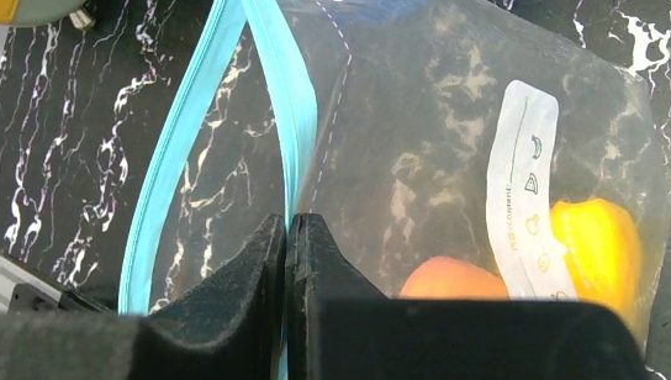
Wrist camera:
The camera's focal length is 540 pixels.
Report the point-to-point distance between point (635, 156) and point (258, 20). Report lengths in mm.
Between point (635, 156) and point (258, 20), the distance is 260 millimeters.
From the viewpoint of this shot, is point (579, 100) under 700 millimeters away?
Yes
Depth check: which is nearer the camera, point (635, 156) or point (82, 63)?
Of point (82, 63) and point (635, 156), the one nearer the lens is point (635, 156).
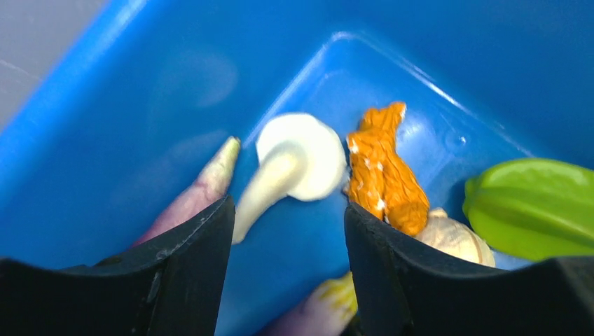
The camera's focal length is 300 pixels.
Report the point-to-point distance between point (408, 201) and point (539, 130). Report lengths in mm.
Between point (408, 201) and point (539, 130), the distance is 91 millimeters.
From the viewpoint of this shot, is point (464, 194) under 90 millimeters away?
No
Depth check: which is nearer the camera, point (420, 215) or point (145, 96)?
Of point (145, 96) and point (420, 215), the one nearer the lens is point (145, 96).
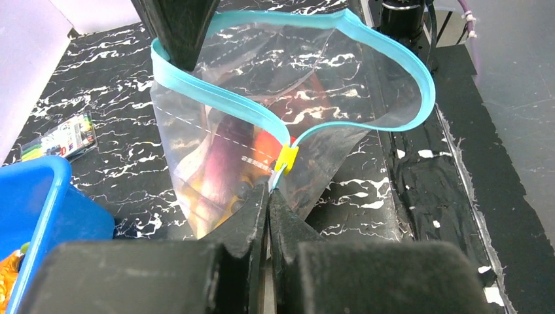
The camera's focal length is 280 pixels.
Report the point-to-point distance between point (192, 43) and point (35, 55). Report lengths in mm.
Between point (192, 43) and point (35, 55), the distance is 750 millimeters.
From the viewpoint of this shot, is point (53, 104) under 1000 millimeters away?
Yes
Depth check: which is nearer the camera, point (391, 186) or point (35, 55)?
Of point (35, 55) and point (391, 186), the one nearer the lens is point (391, 186).
